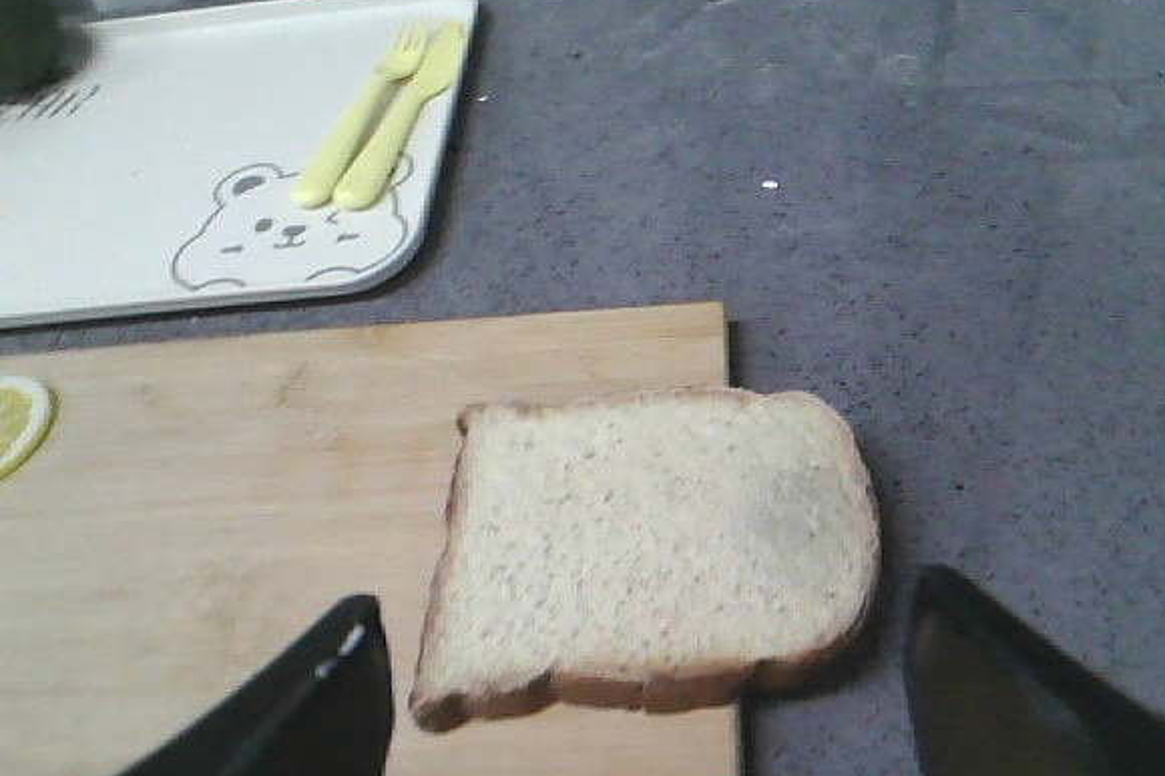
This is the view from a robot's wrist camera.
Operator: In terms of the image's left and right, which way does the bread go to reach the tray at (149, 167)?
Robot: Left
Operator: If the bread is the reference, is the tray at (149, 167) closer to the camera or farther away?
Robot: Farther
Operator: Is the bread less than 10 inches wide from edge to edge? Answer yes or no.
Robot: Yes
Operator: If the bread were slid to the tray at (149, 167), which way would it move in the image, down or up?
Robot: Up
